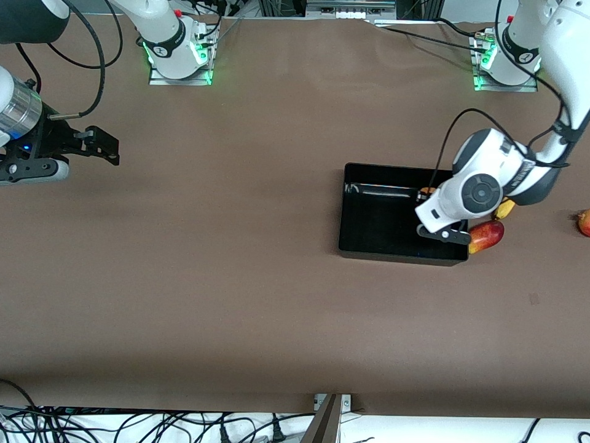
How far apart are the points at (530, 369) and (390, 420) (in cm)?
36.8
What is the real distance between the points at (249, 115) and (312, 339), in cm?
68.7
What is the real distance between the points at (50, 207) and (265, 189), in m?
0.603
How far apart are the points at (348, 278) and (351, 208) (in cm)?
19.7
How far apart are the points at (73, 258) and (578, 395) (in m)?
1.340
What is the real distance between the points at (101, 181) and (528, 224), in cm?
121.8
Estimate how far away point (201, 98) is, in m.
1.239
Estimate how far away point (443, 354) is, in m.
1.000
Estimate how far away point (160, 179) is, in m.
1.154
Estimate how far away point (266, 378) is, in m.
0.983
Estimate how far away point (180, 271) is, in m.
1.067
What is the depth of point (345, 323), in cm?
102.6
